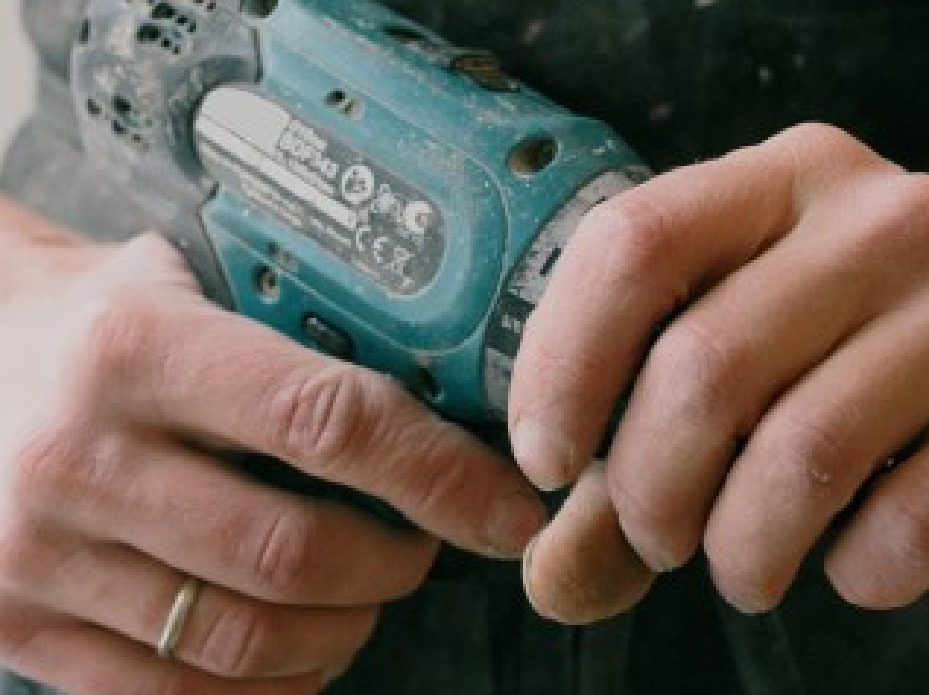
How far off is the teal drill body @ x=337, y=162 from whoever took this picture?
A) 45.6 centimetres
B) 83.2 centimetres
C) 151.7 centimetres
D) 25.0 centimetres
B
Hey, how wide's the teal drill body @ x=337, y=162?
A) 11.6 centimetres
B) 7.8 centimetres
B
